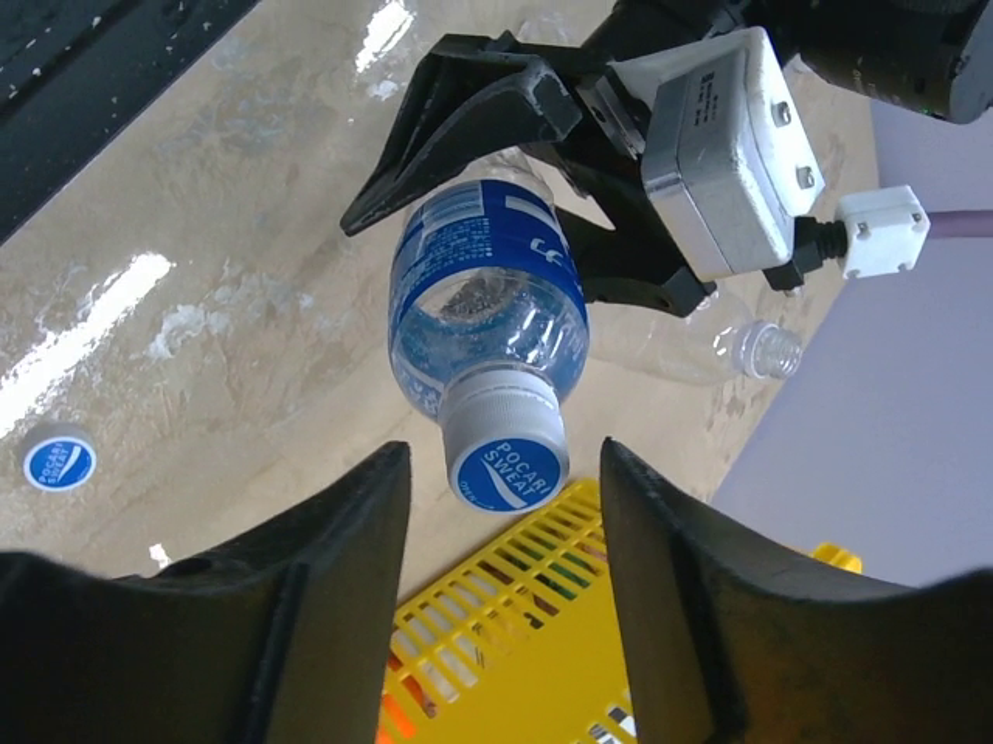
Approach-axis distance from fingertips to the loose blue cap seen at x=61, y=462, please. about 7.6 centimeters
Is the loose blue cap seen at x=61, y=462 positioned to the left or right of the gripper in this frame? left
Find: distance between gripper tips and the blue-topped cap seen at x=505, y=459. about 0.5 centimeters
